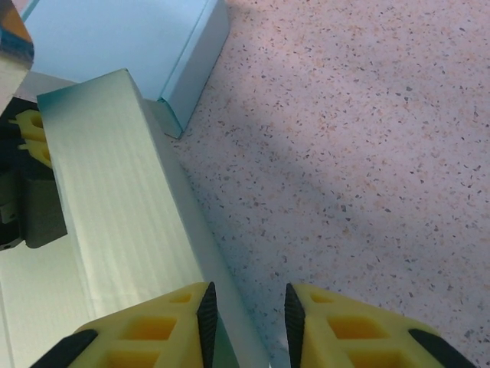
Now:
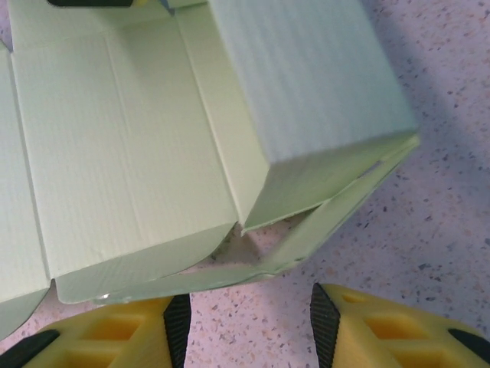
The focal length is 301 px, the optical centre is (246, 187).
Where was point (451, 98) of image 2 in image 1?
[415, 176]
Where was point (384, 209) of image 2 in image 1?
[410, 295]
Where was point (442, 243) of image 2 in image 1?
[472, 305]
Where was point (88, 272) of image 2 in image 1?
out of view
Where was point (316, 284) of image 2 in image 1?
on the gripper
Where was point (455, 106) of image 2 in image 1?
[421, 181]
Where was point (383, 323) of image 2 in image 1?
on the gripper
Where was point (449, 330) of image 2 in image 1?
on the gripper
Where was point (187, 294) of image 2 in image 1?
on the gripper
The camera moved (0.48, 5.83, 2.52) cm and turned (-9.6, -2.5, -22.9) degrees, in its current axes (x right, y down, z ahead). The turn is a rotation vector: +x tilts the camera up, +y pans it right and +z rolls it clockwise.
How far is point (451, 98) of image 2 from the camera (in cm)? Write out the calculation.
Match in image 1: (415, 176)
Lens distortion: small
Without the rotation = (415, 176) rotated by (9.6, 2.5, 22.9) degrees = (433, 197)
Shift in y = 197 − 98 = 99 px
Pixels from centre = 197 − 187 = 10 px
Depth = (focal length × move down − pixels from centre × move ahead) ÷ shift = (301 × 5.83 − 10 × 2.52) ÷ 99 = (1754.83 − 25.2) ÷ 99 = 1729.63 ÷ 99 = 17.5 cm
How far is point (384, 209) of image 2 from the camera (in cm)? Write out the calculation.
Match in image 1: (410, 295)
Lens distortion: small
Without the rotation = (410, 295) rotated by (9.6, 2.5, 22.9) degrees = (373, 298)
Shift in y = 298 − 209 = 89 px
Pixels from centre = 298 − 187 = 111 px
Depth = (focal length × move down − pixels from centre × move ahead) ÷ shift = (301 × 5.83 − 111 × 2.52) ÷ 89 = (1754.83 − 279.72) ÷ 89 = 1475.11 ÷ 89 = 16.6 cm
